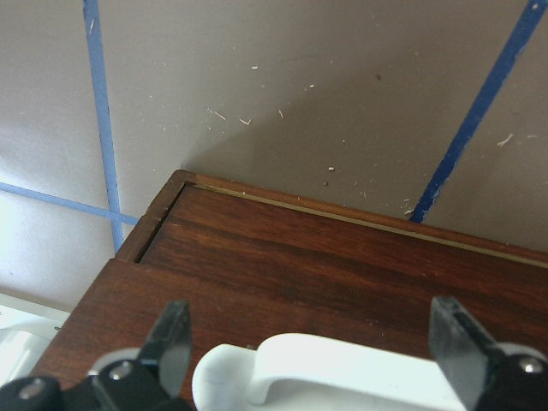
**The drawer @ (342, 265), left of the hand or right of it? Answer in a sentence.**
Relative to the end effector, the drawer @ (342, 265) falls on the right.

**how far ahead of the gripper tips is the drawer @ (342, 265) along its axis
I need it in cm. Answer in a sentence.**
Counting only the direction the gripper points, the drawer @ (342, 265) is ahead of the jaw tips by 9.6 cm.

